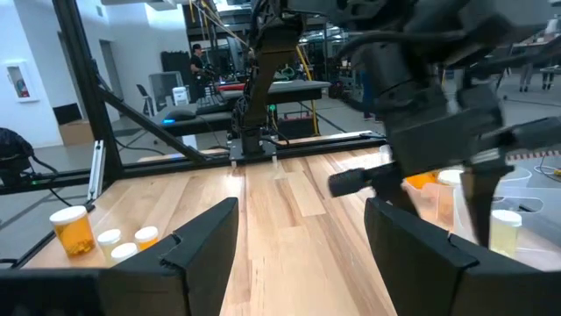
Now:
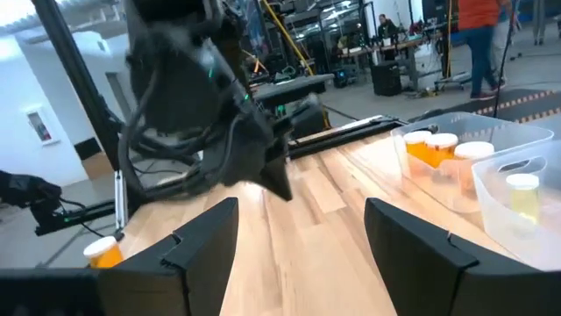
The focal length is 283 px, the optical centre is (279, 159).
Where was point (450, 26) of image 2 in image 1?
hidden
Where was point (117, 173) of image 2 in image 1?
[97, 143]
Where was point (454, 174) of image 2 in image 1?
[434, 198]
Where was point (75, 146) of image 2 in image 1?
[54, 109]
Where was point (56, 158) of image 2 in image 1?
[32, 117]
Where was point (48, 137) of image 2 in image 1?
[26, 94]
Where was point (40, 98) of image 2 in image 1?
[25, 53]
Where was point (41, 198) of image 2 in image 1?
[12, 155]
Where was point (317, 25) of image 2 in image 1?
[322, 33]
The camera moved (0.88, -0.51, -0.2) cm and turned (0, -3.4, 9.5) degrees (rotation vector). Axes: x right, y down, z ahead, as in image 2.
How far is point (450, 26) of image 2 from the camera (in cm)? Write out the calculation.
Match in image 1: hidden, so can't triangulate
Depth by eye: about 380.0 cm
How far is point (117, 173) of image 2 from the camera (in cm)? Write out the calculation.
Match in image 1: (97, 143)
Lens distortion: small
Corrected for the turn = (97, 143) rotated by (0, 3.4, -9.5) degrees = (120, 171)
Disparity in x = 120 - 117 = 3 px, too small to triangulate
Depth by eye: about 70.9 cm
